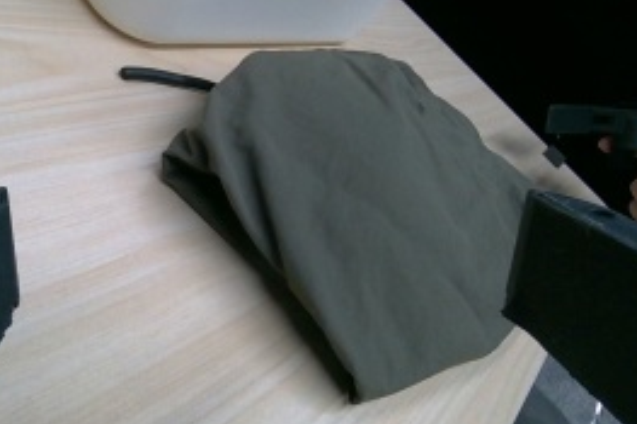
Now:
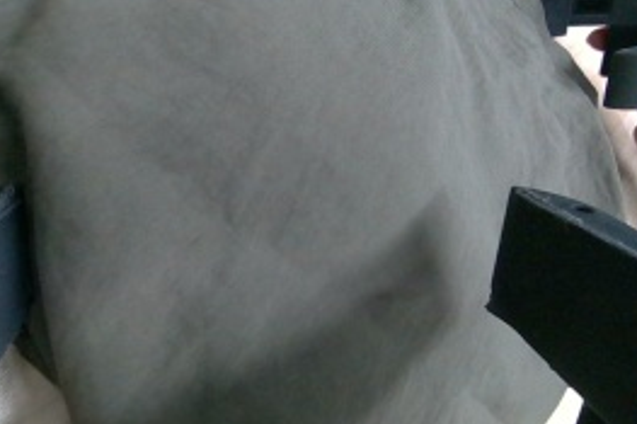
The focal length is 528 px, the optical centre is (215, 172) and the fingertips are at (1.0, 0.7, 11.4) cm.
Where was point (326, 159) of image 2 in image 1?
[361, 160]
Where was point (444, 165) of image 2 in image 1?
[417, 174]
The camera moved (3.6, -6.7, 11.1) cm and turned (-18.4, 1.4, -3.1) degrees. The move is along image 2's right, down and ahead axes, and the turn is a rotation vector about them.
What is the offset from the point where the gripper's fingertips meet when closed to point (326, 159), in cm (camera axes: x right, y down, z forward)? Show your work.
In image 1: (361, 160)
Lens distortion: small
With the camera's turn undone = (361, 160) rotated by (18.4, -1.4, 3.1) degrees = (361, -8)
Parallax in y = -8 − 159 = -167 px
Pixels from centre = -8 − 172 = -180 px
Depth = (focal length × move down − pixels from centre × move ahead) / parallax = (528 × (-6.7) − (-180) × 11.1) / (-167) = (-3537.6 − (-1998)) / (-167) = -1539.6 / (-167) = 9.2 cm
Right of the camera = (x − centre x) × depth / focal length = (326 − 215) × 9.2 / 528 = 1.9 cm
Down from the camera = (y − centre y) × depth / focal length = (159 − 172) × 9.2 / 528 = -0.2 cm
Offset = (right, down, depth) − fingertips = (1.9, -0.2, 9.2) − (1.0, 0.7, 11.4) = (0.9, -0.9, -2.2) cm
Is that point where the fingertips would close? maybe
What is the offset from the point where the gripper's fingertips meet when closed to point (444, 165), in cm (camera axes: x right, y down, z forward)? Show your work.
In image 1: (417, 174)
Lens distortion: small
With the camera's turn undone = (417, 174) rotated by (18.4, -1.4, 3.1) degrees = (416, 11)
Parallax in y = 11 − 165 = -154 px
Pixels from centre = 11 − 172 = -161 px
Depth = (focal length × move down − pixels from centre × move ahead) / parallax = (528 × (-6.7) − (-161) × 11.1) / (-154) = (-3537.6 − (-1787.1)) / (-154) = -1750.5 / (-154) = 11.4 cm
Right of the camera = (x − centre x) × depth / focal length = (444 − 215) × 11.4 / 528 = 4.9 cm
Down from the camera = (y − centre y) × depth / focal length = (165 − 172) × 11.4 / 528 = -0.2 cm
Offset = (right, down, depth) − fingertips = (4.9, -0.2, 11.4) − (1.0, 0.7, 11.4) = (3.9, -0.9, 0.0) cm
Is that point where the fingertips would close? maybe
